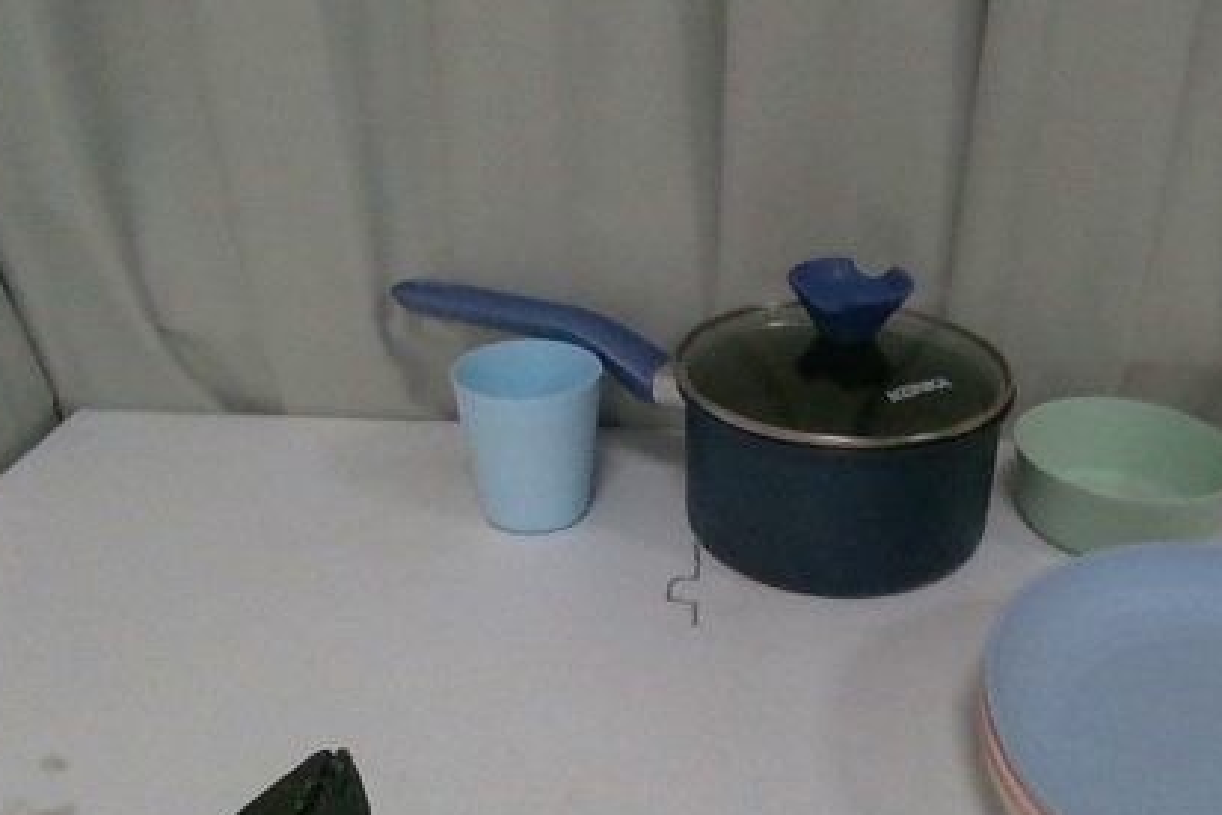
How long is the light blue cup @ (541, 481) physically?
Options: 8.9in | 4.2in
4.2in
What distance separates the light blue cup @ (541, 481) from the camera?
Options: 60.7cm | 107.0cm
60.7cm
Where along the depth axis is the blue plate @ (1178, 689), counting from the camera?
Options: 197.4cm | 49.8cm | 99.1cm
49.8cm
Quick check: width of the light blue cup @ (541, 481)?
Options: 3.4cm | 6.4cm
6.4cm
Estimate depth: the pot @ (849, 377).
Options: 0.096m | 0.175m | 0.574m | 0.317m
0.574m
